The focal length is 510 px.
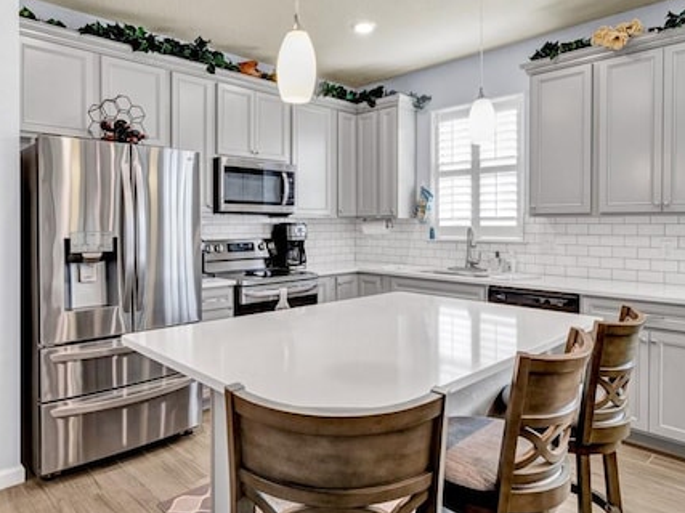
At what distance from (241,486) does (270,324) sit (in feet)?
3.36

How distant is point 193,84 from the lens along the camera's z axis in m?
3.67

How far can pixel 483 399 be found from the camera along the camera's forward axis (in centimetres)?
206

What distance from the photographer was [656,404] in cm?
305

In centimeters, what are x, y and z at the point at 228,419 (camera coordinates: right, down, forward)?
(-23, 32, 101)

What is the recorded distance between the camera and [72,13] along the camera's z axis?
3372 millimetres

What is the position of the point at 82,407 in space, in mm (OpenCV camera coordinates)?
(-1382, 802, 2680)

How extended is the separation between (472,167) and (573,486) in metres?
2.93

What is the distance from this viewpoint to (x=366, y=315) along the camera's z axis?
2274 millimetres

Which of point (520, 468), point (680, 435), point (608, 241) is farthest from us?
point (608, 241)

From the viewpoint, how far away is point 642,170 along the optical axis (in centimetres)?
327

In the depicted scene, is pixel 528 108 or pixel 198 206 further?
pixel 528 108

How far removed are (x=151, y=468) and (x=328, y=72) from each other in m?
3.74

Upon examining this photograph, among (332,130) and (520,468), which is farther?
(332,130)

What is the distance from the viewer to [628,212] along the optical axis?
3341mm

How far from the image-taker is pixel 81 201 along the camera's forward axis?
8.57ft

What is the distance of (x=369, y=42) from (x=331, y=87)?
0.77 meters

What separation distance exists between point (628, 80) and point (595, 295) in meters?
1.37

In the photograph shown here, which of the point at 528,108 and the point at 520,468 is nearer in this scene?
the point at 520,468

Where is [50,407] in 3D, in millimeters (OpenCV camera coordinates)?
(-1508, 779, 2595)

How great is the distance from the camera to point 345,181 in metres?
4.91

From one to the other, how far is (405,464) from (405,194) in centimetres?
389

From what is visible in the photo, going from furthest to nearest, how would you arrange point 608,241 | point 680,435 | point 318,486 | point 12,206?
point 608,241 > point 680,435 > point 12,206 > point 318,486
